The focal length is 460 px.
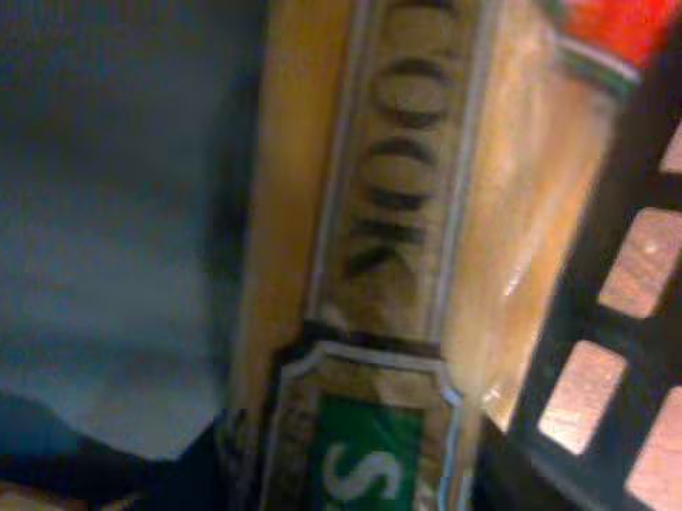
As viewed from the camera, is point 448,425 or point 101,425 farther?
point 101,425

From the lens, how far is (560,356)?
0.122 metres

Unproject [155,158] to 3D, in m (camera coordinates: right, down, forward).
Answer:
(-0.044, -0.023, 0.110)

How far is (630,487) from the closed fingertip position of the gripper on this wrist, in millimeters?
67

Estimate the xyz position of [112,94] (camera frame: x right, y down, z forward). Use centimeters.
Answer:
(-5.1, -3.6, 10.4)

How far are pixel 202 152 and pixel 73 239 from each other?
0.118ft

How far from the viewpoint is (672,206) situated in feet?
0.356

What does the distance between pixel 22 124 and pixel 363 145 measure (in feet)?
0.272

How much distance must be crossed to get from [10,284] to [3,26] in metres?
0.055

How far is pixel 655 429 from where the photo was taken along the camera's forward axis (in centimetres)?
10.1

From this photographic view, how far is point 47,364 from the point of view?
0.113m

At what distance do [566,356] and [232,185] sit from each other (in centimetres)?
9.8

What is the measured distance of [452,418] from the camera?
2.40 inches

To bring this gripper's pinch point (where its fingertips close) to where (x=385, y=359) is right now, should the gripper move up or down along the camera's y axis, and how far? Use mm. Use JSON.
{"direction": "up", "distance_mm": 21}

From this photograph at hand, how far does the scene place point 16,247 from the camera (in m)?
0.104

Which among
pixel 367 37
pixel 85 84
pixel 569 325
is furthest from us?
pixel 569 325

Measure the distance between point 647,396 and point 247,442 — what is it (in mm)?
94

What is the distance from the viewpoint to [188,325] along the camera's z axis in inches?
4.80

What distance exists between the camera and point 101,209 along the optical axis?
0.356 ft

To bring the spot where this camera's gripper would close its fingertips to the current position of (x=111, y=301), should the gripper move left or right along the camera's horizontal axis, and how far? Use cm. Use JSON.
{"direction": "left", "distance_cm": 5.7}

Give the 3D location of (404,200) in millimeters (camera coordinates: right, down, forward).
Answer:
(8, -7, 58)

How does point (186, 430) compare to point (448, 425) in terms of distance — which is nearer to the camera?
point (448, 425)

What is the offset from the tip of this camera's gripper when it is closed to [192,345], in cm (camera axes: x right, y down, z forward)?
(-4.1, -1.0, 2.8)

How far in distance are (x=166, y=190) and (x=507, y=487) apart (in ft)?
0.310

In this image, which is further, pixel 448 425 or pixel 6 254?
pixel 6 254

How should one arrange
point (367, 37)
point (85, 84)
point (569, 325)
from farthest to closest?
point (569, 325), point (85, 84), point (367, 37)

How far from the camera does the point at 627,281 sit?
113mm
